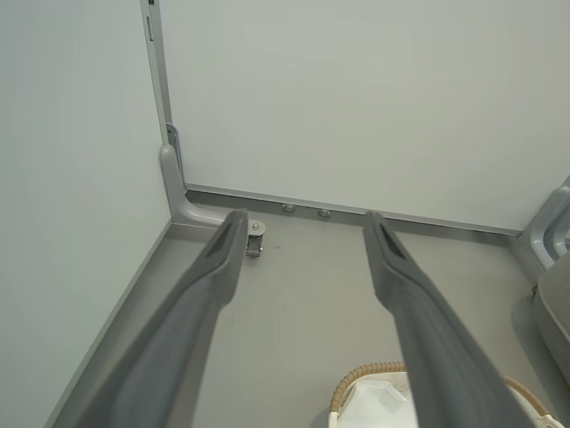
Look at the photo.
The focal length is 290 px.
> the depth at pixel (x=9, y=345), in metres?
0.269 metres
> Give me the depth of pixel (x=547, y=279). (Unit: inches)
20.5 inches
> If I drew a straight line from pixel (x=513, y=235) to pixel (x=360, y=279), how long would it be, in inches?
17.7 inches
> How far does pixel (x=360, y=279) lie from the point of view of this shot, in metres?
0.638 metres
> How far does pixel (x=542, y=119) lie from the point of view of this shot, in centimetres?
54.2 centimetres
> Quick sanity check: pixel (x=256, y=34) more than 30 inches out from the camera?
no
